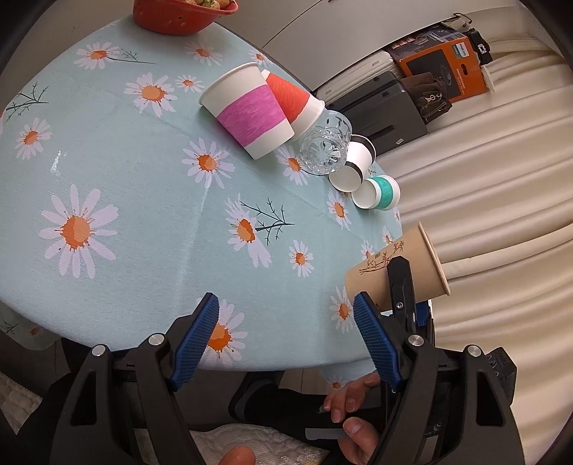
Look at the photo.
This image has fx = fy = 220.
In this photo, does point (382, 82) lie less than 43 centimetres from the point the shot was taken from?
no
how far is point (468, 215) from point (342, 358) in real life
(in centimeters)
99.1 centimetres
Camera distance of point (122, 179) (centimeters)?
13.2 centimetres
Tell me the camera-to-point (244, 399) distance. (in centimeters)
48.5 centimetres
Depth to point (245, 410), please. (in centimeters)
45.9 centimetres
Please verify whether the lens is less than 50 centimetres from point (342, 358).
yes
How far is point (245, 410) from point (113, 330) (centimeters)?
53.8 centimetres
